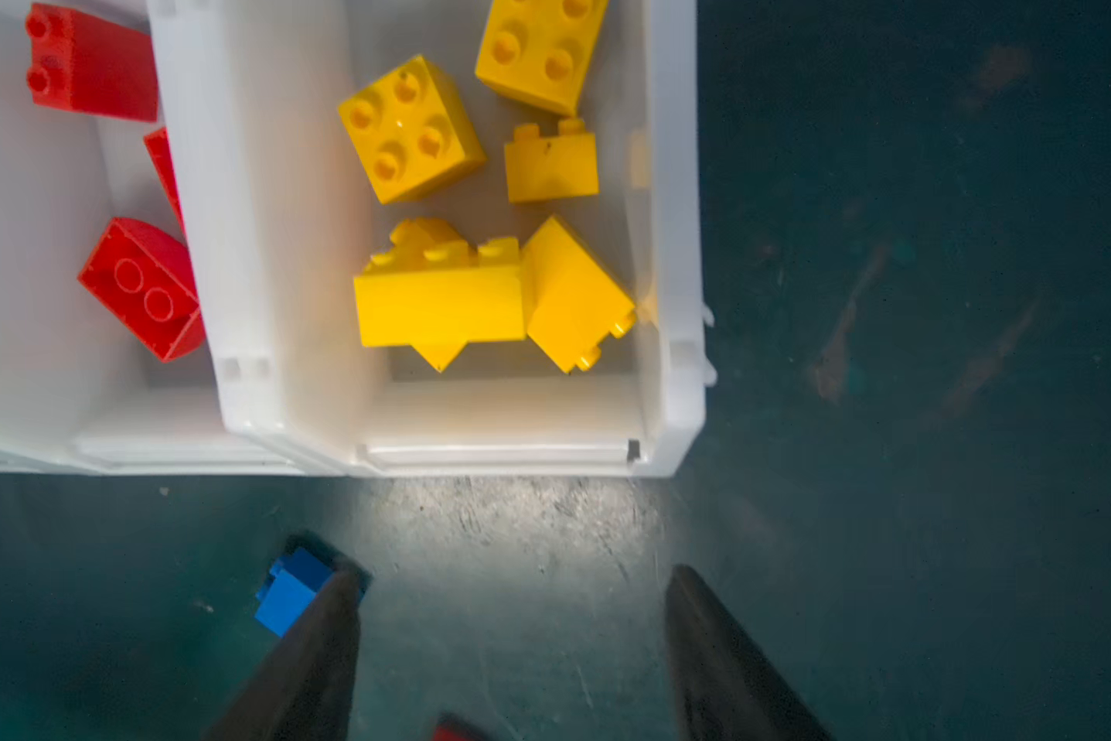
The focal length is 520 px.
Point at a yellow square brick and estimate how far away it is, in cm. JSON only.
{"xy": [550, 162], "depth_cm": 17.7}
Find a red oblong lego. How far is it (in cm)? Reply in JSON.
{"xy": [91, 73], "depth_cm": 18.4}
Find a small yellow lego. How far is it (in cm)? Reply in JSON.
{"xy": [416, 143], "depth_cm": 15.6}
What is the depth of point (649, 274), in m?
0.134
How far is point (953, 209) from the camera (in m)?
0.177
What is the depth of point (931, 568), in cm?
20.3
